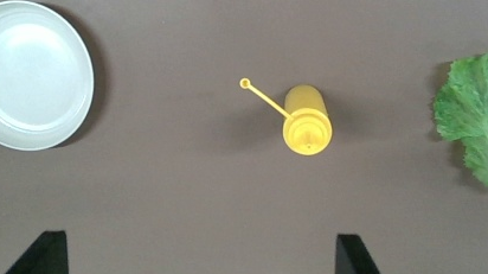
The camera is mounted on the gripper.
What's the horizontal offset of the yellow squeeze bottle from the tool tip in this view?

right by 8.2cm

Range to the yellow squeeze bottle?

43.7cm

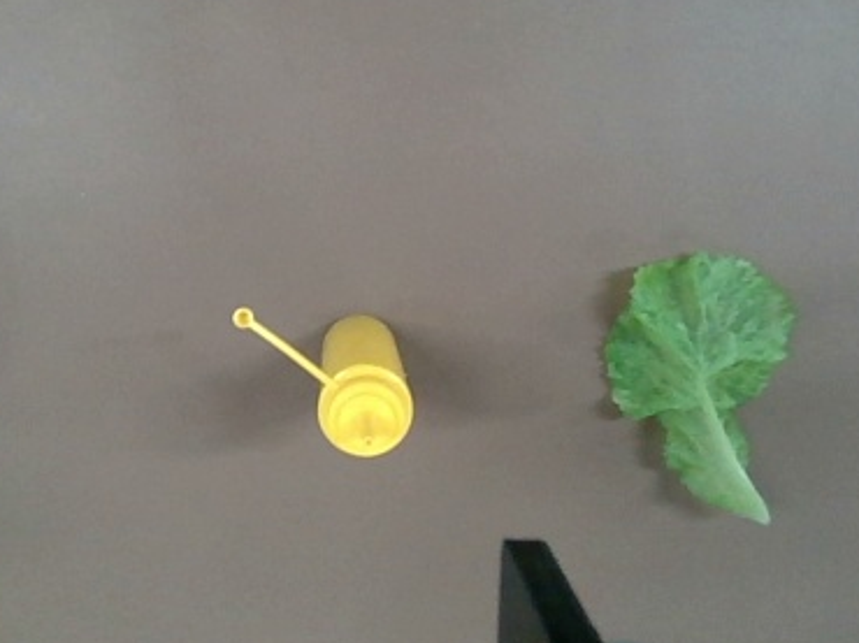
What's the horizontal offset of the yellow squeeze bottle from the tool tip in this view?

right by 4.2cm

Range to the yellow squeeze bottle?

44.2cm

